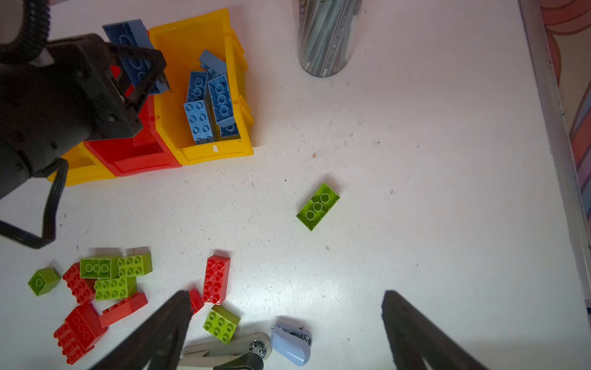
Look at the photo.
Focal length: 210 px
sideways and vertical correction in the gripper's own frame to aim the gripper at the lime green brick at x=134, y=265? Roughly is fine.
left: 251 mm and down: 185 mm
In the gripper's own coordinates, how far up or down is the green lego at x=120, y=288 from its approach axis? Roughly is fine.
down: 220 mm
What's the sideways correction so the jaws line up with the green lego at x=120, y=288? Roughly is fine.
left: 277 mm
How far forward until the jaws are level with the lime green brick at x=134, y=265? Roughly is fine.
196 mm
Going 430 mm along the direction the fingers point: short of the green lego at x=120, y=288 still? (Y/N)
N
